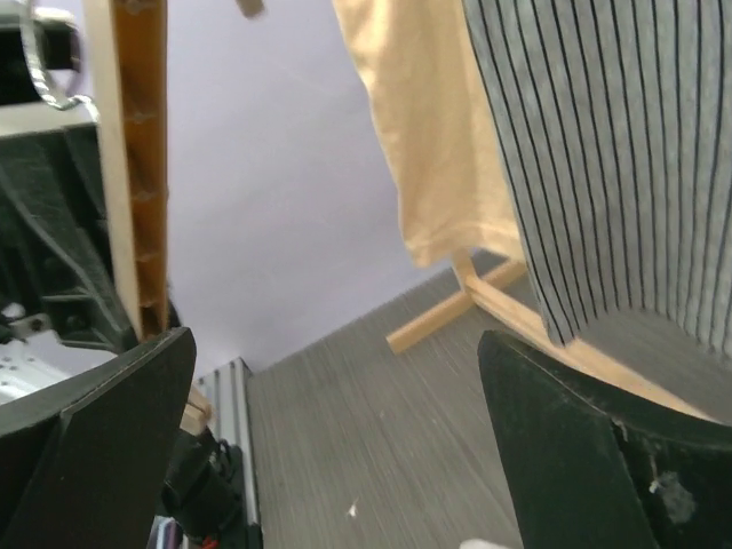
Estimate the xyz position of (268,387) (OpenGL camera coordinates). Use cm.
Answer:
(-14.7, -16.9, -73.3)

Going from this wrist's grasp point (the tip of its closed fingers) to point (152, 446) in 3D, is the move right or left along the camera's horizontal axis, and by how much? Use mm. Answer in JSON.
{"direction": "left", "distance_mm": 41}

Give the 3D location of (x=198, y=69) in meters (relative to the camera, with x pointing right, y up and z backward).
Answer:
(-0.223, 0.272, -0.647)

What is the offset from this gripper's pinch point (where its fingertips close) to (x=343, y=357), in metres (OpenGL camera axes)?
(-0.023, -0.100, -0.564)

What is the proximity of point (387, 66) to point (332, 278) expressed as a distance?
0.581 m

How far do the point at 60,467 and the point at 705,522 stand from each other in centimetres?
9.2

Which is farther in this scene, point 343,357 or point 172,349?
point 343,357

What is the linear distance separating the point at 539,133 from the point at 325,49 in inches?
21.28

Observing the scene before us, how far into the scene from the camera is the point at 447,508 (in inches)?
17.80

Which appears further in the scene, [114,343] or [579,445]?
[114,343]

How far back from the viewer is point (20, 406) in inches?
3.33

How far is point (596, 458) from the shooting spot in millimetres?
83

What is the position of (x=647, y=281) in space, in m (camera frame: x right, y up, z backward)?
(0.145, -0.004, -0.260)

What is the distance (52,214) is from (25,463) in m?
0.179

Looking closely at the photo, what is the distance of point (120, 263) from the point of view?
164mm

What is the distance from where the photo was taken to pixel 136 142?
0.394 feet

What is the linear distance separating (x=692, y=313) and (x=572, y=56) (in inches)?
5.43

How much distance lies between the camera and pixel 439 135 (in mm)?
285

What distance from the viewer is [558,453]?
0.097 m

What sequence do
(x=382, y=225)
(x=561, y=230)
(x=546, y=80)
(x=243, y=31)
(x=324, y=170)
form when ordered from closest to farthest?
(x=546, y=80)
(x=561, y=230)
(x=243, y=31)
(x=324, y=170)
(x=382, y=225)

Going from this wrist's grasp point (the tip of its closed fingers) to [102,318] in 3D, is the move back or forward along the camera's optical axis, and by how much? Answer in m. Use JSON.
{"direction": "forward", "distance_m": 0.065}

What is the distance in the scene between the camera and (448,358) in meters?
0.619

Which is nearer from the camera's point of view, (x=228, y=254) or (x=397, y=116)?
(x=397, y=116)

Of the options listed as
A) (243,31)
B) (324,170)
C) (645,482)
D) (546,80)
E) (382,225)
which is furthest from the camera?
(382,225)

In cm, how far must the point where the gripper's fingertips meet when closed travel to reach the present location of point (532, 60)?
14.1

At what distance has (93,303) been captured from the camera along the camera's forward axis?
0.217 m

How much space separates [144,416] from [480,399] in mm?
476
